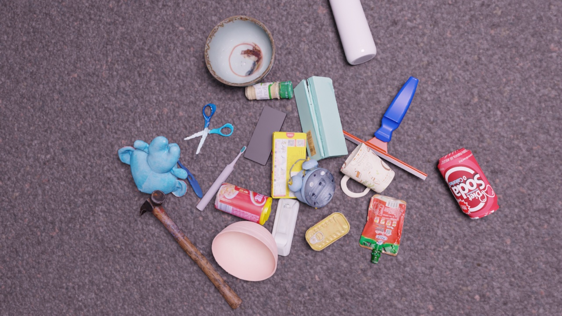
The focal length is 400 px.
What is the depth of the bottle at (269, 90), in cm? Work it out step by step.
Edge pixels: (245, 91), (293, 89)
Actual size: about 11.3 cm
Size in pixels = sqrt((293 - 245)^2 + (91 - 89)^2) = 48 px
Depth = focal length * actual size / size in pixels = 400 * 11.3 / 48 = 94.2 cm
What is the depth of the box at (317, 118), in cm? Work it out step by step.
Edge pixels: (310, 76), (328, 157)
Actual size: about 19.1 cm
Size in pixels = sqrt((328 - 310)^2 + (157 - 76)^2) = 83 px
Depth = focal length * actual size / size in pixels = 400 * 19.1 / 83 = 92.0 cm
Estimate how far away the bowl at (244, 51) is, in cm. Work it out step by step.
Edge pixels: (239, 15), (239, 86)
Actual size: about 16.6 cm
Size in pixels = 86 - 15 = 71 px
Depth = focal length * actual size / size in pixels = 400 * 16.6 / 71 = 93.5 cm
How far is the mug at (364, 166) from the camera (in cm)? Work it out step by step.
Edge pixels: (379, 157), (347, 195)
Actual size: about 11.2 cm
Size in pixels = sqrt((379 - 347)^2 + (195 - 157)^2) = 50 px
Depth = focal length * actual size / size in pixels = 400 * 11.2 / 50 = 89.6 cm
